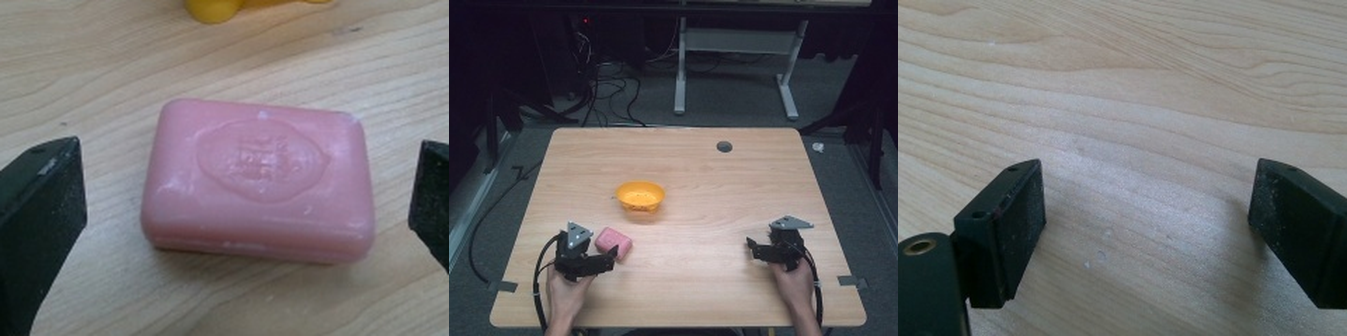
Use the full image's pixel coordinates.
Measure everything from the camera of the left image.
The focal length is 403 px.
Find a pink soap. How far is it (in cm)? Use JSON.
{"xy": [258, 180], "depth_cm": 13.2}
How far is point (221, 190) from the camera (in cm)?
13.1
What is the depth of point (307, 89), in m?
0.190
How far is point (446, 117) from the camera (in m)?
0.183
